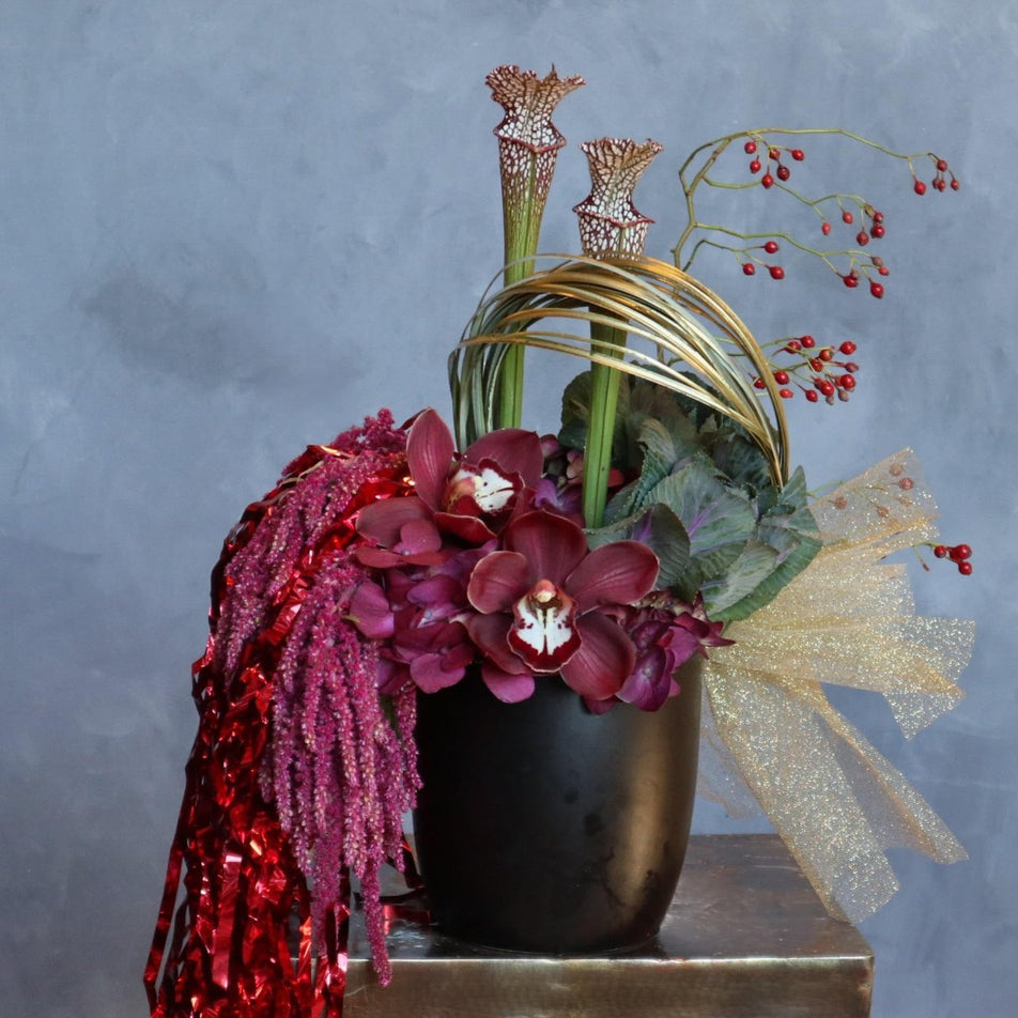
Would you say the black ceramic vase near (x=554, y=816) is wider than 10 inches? no
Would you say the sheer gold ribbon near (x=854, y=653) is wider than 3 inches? yes
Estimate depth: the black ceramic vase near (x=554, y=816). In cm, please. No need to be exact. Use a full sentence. In this image, the depth of the black ceramic vase near (x=554, y=816) is roughly 125 centimetres.
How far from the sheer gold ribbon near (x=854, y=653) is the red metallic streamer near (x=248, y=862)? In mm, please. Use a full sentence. The straight-line distance between the red metallic streamer near (x=248, y=862) and the sheer gold ribbon near (x=854, y=653) is 383 millimetres.
